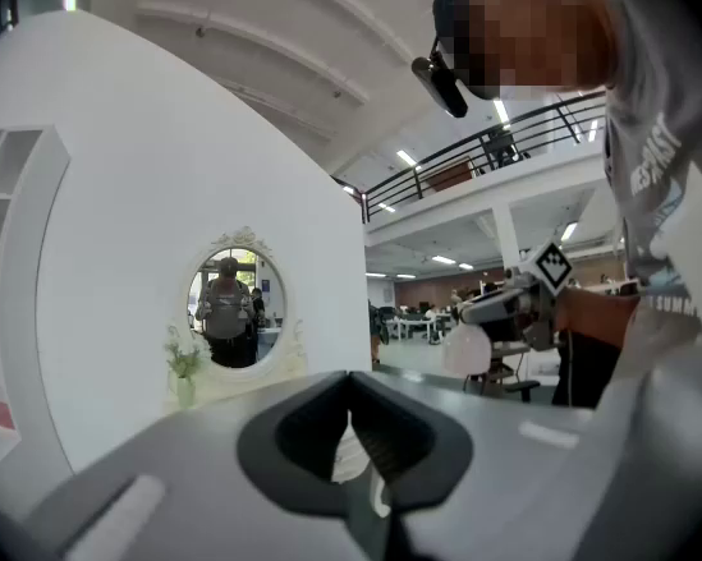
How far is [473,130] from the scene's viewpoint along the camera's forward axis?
372.3 cm

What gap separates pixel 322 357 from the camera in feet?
3.651

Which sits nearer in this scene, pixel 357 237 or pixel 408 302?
pixel 357 237

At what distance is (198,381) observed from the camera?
0.645 metres

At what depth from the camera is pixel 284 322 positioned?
0.977 metres

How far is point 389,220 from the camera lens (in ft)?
11.884

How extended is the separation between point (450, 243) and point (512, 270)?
476.0cm

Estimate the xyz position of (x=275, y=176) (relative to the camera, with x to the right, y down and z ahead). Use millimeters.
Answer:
(-464, -644, 1054)

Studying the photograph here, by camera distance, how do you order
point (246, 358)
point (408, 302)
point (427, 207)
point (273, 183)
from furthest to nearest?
1. point (408, 302)
2. point (427, 207)
3. point (273, 183)
4. point (246, 358)

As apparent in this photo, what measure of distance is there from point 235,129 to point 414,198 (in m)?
3.580

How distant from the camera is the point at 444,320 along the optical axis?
610.6 cm

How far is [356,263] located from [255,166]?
37.90 inches

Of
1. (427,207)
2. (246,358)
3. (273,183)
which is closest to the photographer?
(246,358)

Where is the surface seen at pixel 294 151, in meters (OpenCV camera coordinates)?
(-0.399, -0.933, 1.194)

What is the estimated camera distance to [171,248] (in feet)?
2.128

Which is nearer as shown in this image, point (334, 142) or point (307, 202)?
point (307, 202)

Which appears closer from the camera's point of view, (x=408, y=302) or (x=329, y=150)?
(x=329, y=150)

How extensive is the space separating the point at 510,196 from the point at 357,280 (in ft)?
7.815

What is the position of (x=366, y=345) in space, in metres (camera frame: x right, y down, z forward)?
(0.119, 0.499, 1.428)

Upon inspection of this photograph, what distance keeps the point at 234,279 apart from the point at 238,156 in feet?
2.362

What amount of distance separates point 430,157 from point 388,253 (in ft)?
7.943

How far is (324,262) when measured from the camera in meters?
1.234

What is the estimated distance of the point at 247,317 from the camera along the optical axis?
34.44 inches
